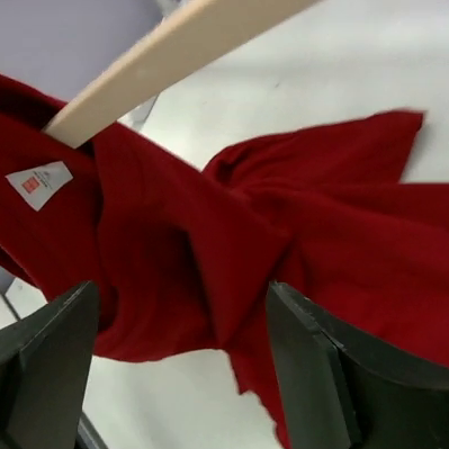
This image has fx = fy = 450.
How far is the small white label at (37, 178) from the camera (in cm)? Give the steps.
True size ≈ 2.2 cm
Edges: (21, 195), (55, 162)
Size in pixels = sqrt((55 - 21)^2 + (195 - 162)^2) = 47 px
Distance = focal length * true size / size in pixels = 450 * 2.2 / 47 = 21.1 cm
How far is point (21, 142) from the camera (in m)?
0.194
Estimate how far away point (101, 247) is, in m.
0.223
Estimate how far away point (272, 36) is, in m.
0.543
